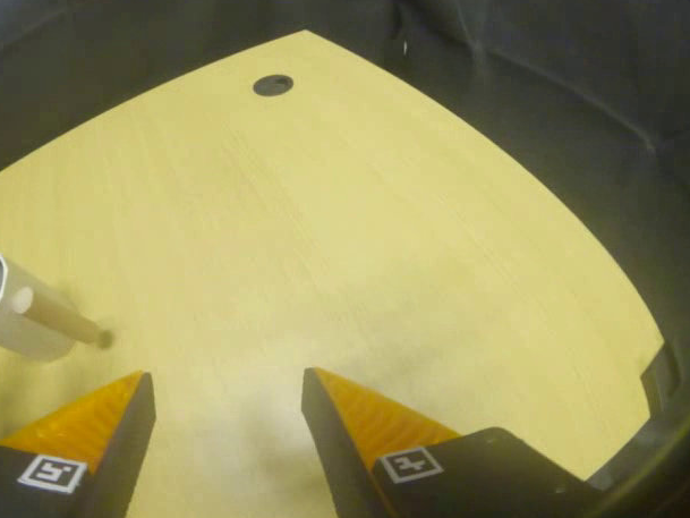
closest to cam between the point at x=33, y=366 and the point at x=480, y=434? The point at x=480, y=434.
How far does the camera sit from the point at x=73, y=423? 8.3 cm.
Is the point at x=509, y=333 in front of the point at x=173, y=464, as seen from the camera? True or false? False.
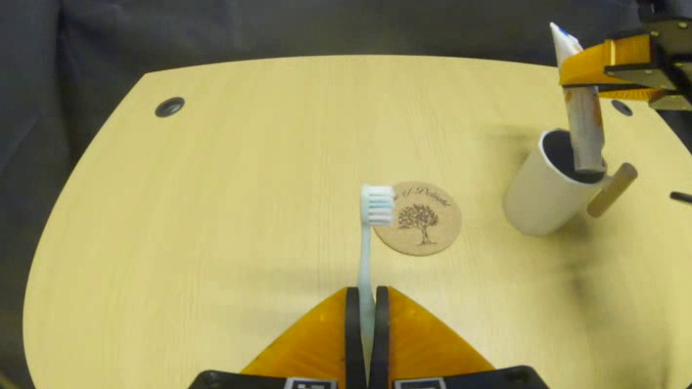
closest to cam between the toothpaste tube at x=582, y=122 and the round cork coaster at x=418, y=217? The toothpaste tube.
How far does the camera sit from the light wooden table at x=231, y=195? 35.9 cm.
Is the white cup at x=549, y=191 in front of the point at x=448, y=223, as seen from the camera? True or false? True.
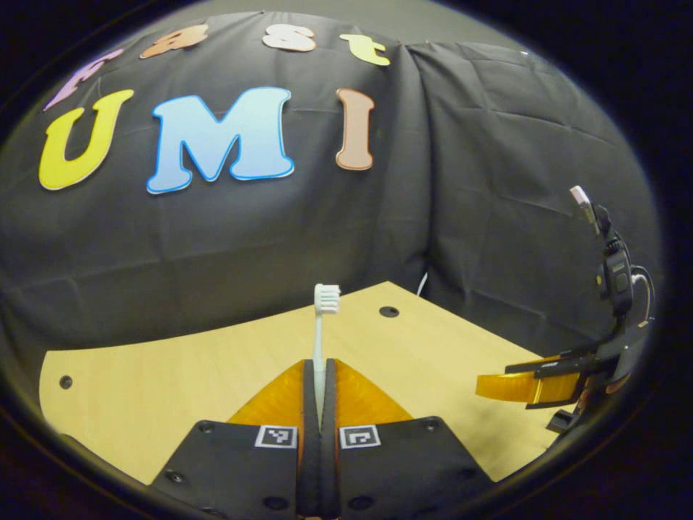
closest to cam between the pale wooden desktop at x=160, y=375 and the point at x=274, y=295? The pale wooden desktop at x=160, y=375.
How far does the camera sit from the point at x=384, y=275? 85.7 cm.
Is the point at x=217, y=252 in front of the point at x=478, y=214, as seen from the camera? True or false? True.
